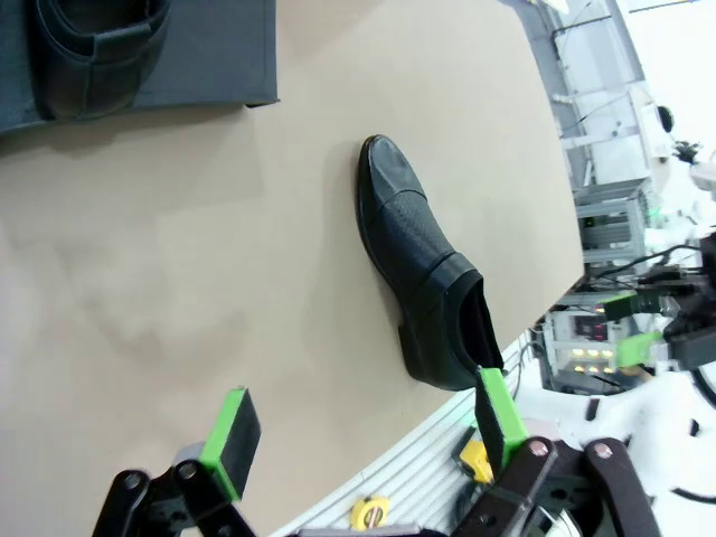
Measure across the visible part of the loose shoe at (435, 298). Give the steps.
Physical size ≈ 26.6 cm
Edge pixels: (379, 136), (467, 389)
Apparent size = √((467 − 379)² + (389 − 136)²) = 268 px
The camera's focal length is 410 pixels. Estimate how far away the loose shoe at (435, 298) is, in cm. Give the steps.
Depth = focal length × physical size / apparent size = 410 × 26.6 / 268 = 40.7 cm
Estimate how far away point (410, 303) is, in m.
0.386
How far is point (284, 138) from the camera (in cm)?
35.1
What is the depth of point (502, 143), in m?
0.595
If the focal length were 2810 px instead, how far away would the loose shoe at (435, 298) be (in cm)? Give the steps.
Depth = focal length × physical size / apparent size = 2810 × 26.6 / 268 = 278.9 cm
